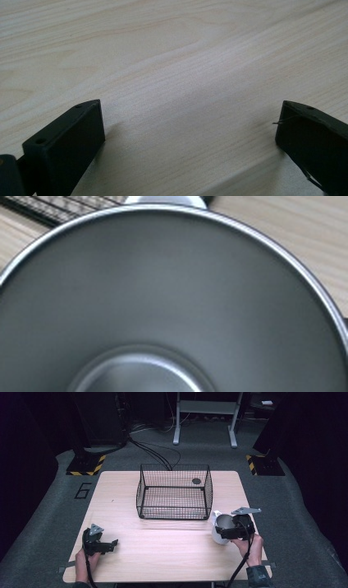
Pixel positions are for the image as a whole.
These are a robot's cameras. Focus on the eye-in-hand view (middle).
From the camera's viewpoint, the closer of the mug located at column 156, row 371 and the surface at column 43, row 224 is the mug located at column 156, row 371.
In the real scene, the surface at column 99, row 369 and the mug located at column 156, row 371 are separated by 2 cm, point to point.
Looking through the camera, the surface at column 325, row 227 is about 28 cm away.
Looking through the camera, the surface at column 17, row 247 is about 26 cm away.
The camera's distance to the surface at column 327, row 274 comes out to 26 cm.
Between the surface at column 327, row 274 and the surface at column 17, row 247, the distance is 22 cm.
